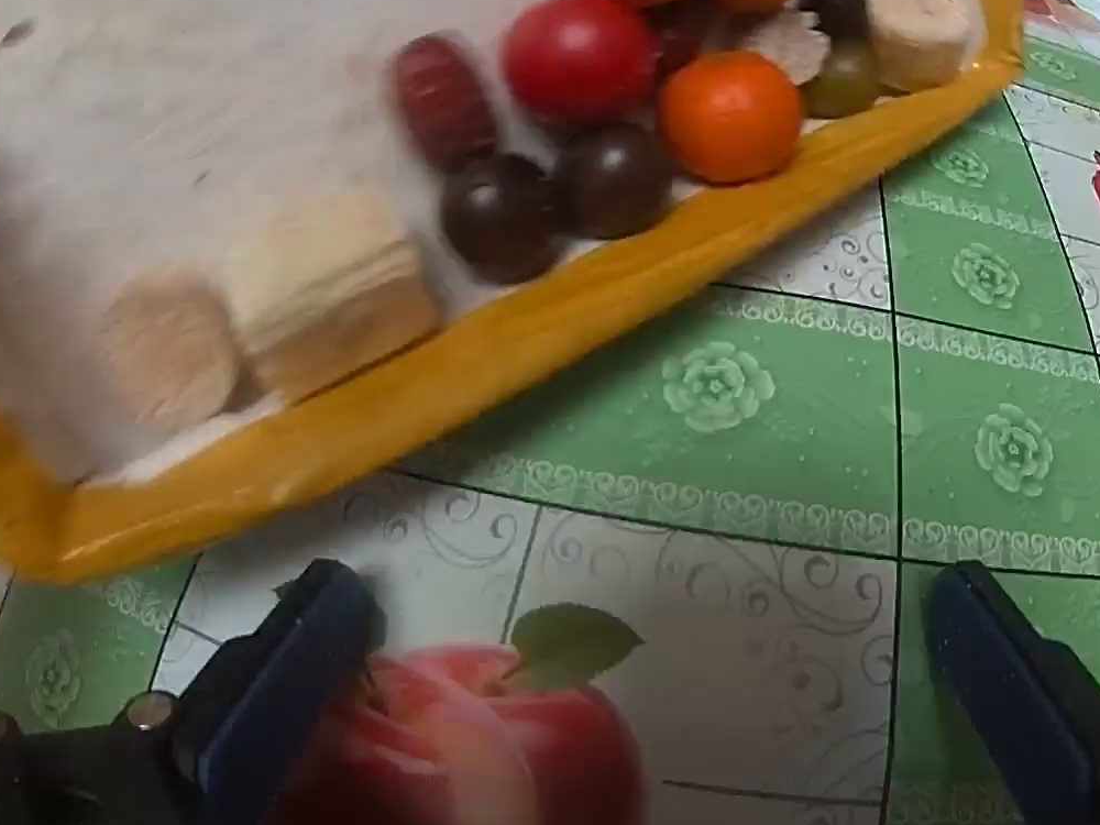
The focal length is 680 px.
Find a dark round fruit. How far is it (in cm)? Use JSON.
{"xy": [498, 207], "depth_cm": 12.5}
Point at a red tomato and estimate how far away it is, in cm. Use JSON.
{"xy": [578, 57], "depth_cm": 12.2}
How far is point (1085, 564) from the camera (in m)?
0.111
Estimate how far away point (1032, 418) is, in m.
0.133
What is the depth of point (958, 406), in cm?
13.4
